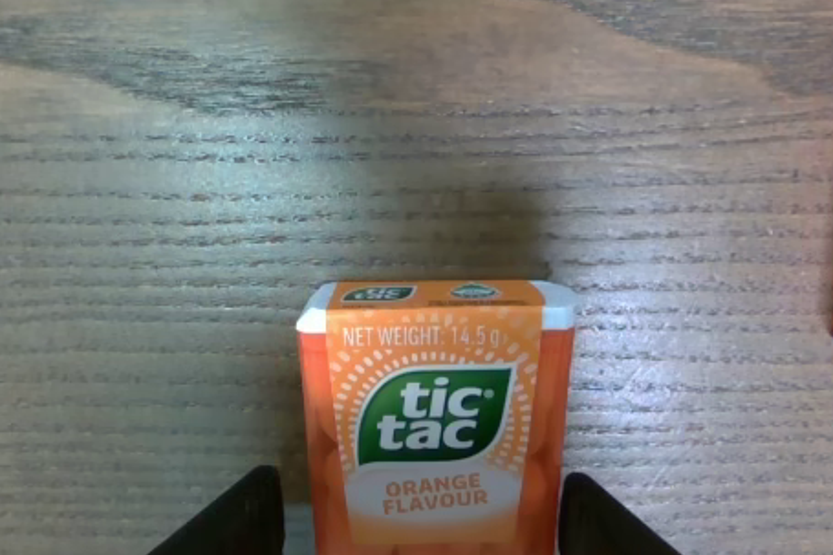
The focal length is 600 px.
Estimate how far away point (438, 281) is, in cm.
9.3
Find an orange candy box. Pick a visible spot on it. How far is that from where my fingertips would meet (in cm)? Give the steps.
Where the fingertips would meet: pixel (409, 508), depth ~ 9.6 cm
Orange candy box: pixel (434, 358), depth ~ 7.9 cm
Ahead = object depth - fingertip depth = 7.9 - 9.6 = -1.7 cm
Right of the fingertips ~ 0.3 cm
Down from the fingertips ~ -2.7 cm
Straight-line distance = sqrt(ahead**2 + right**2 + down**2) = sqrt((-1.7)**2 + 0.3**2 + (-2.7)**2) = 3.2 cm
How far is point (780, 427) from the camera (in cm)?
10.0
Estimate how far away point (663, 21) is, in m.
0.08
